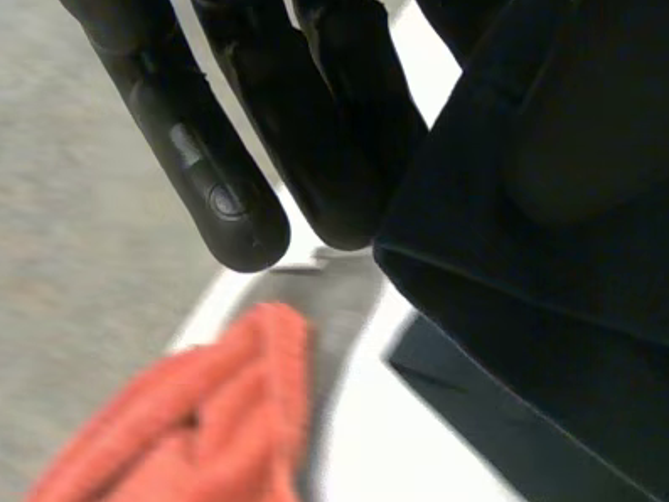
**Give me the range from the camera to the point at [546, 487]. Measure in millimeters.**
approximately 264 mm

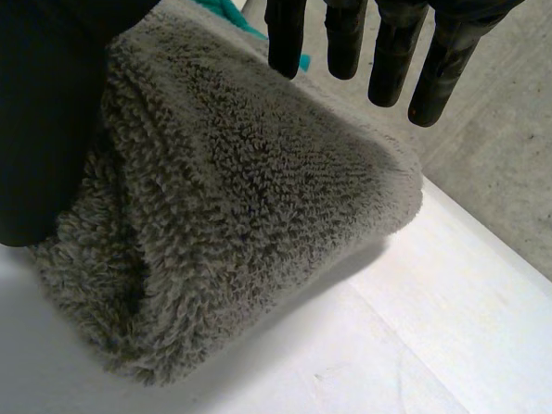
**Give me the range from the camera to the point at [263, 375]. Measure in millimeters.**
approximately 109 mm

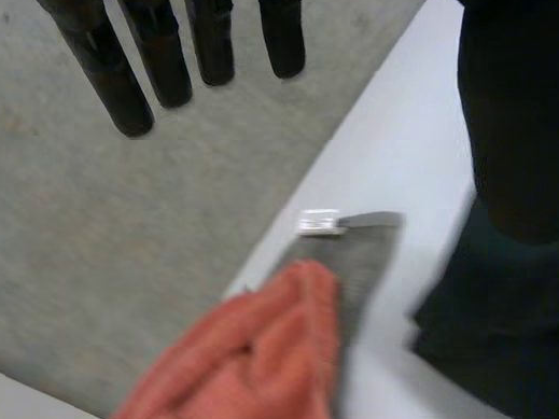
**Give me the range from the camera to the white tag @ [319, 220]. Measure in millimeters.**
approximately 407 mm

